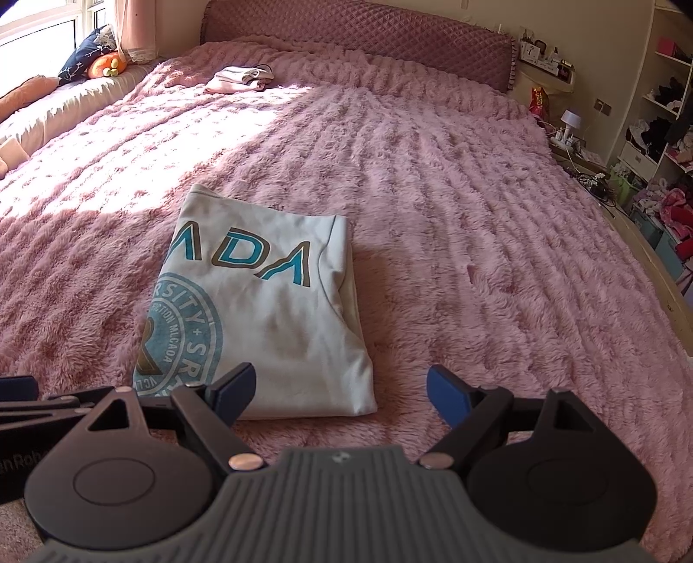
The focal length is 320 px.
> Need to know how much deeper the small pinkish folded garment at (241, 78) is than the shaggy pink plush blanket at (455, 216).
A. 91.8 centimetres
B. 21.0 centimetres
C. 34.4 centimetres
D. 56.2 centimetres
D
> What depth would a depth sensor at the camera report for the quilted mauve headboard at (355, 34)?
A. 1531.2 centimetres
B. 152.6 centimetres
C. 329.2 centimetres
D. 709.9 centimetres
B
> How far back from the lens is the spot at pixel (522, 70)?
A. 37.0 centimetres
B. 93.0 centimetres
C. 147.5 centimetres
D. 58.7 centimetres
C
